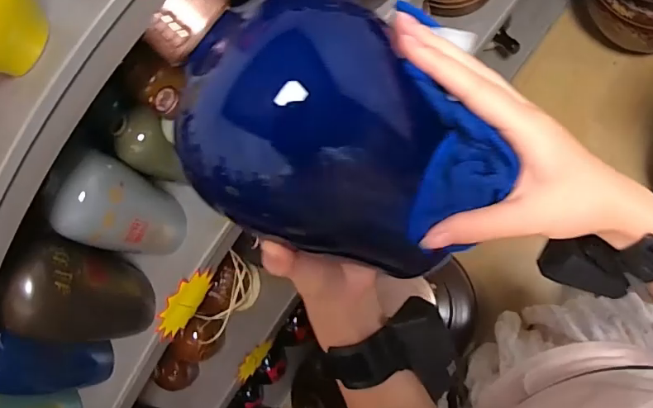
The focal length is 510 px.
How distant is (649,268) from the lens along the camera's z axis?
0.836ft

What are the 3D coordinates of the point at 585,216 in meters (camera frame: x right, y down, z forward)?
(0.137, 0.009, 0.247)

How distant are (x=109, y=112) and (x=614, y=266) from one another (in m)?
0.67

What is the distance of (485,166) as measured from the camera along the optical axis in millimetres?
242

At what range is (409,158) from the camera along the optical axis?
27.5 cm

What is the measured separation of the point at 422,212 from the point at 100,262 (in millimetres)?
565

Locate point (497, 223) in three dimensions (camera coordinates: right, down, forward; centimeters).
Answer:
(8.7, 1.1, 25.0)

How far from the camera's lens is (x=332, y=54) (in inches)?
9.92

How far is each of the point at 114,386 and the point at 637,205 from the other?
2.806ft

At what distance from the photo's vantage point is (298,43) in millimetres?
247

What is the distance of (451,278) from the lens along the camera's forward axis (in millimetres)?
1016

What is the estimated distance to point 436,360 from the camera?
34.9cm

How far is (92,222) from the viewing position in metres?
0.61

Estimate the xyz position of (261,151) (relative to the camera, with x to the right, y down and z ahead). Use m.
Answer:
(-0.033, -0.025, 0.256)

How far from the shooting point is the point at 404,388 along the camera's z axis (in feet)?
1.17
